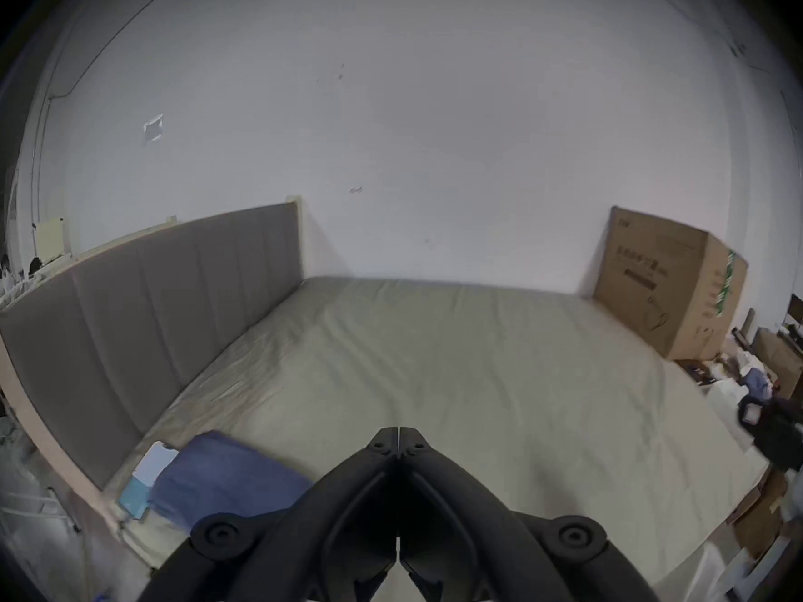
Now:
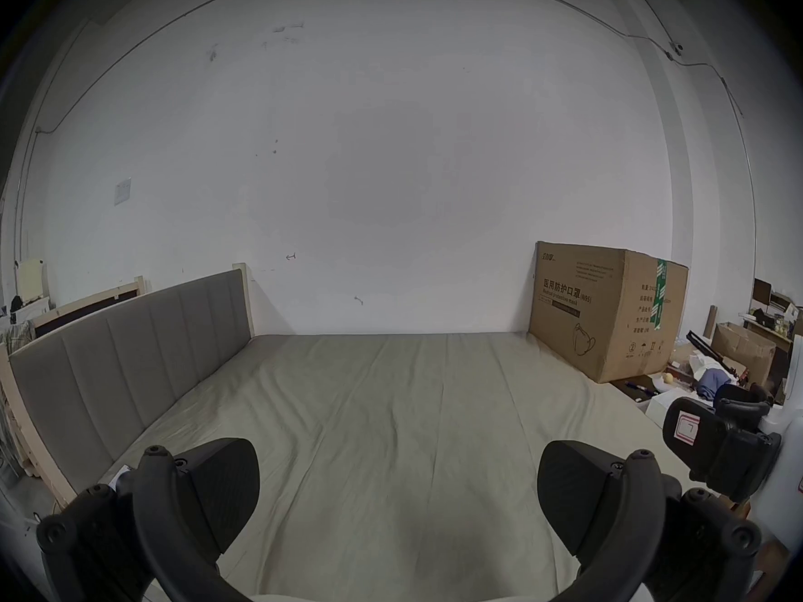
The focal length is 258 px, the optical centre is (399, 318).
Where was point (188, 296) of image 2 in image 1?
[240, 227]
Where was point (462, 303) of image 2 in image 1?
[536, 258]
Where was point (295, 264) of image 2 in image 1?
[360, 200]
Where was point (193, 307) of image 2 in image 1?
[246, 240]
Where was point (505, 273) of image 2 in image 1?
[579, 234]
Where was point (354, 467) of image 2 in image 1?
[471, 433]
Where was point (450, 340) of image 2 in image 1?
[523, 296]
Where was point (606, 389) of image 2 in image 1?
[673, 367]
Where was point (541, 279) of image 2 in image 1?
[614, 245]
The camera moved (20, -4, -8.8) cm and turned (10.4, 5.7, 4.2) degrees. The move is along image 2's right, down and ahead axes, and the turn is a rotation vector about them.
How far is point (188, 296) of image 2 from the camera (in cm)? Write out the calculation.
Match in image 1: (240, 227)
Lens distortion: too large to triangulate
Estimated depth ≈ 71.9 cm
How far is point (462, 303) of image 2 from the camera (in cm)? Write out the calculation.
Match in image 1: (536, 258)
Lens distortion: too large to triangulate
Estimated depth ≈ 128.2 cm
